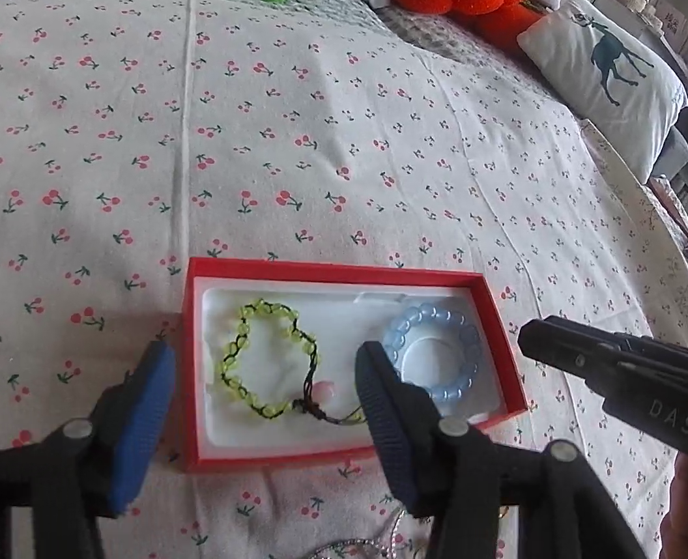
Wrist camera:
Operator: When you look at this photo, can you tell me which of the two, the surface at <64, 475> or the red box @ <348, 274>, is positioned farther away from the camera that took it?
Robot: The red box @ <348, 274>.
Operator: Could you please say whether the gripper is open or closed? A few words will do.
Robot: The gripper is open.
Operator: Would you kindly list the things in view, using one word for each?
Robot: Box, bracelets, gripper, fabric, pillow
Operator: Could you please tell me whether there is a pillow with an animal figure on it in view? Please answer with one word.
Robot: Yes
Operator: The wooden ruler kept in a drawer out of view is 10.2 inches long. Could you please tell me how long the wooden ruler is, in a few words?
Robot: 10.2 inches long
